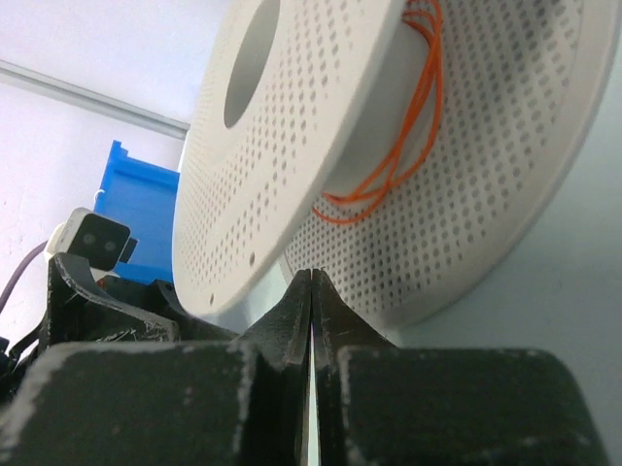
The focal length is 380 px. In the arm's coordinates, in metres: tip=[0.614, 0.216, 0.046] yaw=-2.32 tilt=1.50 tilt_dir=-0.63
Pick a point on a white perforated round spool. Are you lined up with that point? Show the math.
White perforated round spool: at (528, 63)
Spot straight below the gripper: (310, 269)
Offset right in the picture ≈ 0.087 m
Offset up in the picture ≈ 0.048 m
Picture right, in the arm's axes = (cos(yaw), sin(yaw)) = (cos(-2.32), sin(-2.32)) = (-0.681, -0.732)
Picture up, in the arm's axes = (-sin(yaw), cos(yaw)) = (0.732, -0.681)
Move = offset right × picture right + offset up × picture up = 0.087 × (-0.681, -0.732) + 0.048 × (0.732, -0.681) = (-0.024, -0.096) m
Target = tip + move = (0.614, 0.216) + (-0.024, -0.096) = (0.590, 0.120) m
Length of the move = √((-0.024)² + (-0.096)²) = 0.099 m
Lined up (within 0.02 m)? 0.099 ≥ 0.02, so no
